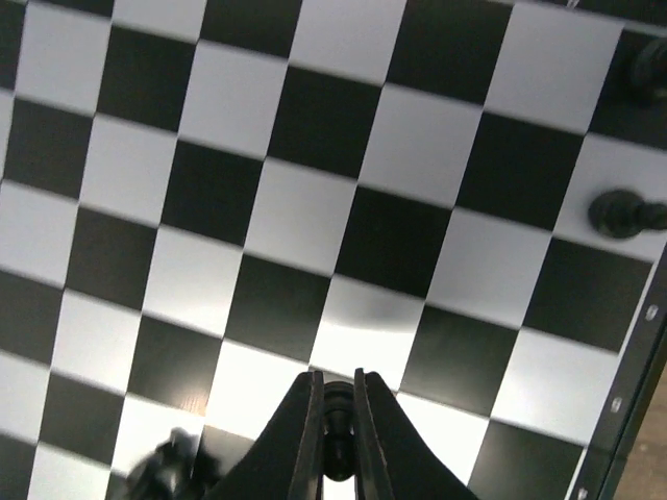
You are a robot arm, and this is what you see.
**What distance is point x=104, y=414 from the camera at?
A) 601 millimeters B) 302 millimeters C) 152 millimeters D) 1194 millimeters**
C

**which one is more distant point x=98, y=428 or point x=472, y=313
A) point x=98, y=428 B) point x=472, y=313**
A

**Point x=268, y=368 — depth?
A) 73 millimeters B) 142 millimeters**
B

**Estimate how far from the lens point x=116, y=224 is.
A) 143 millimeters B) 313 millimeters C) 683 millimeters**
A

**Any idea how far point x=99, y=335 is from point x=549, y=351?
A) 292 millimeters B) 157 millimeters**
B

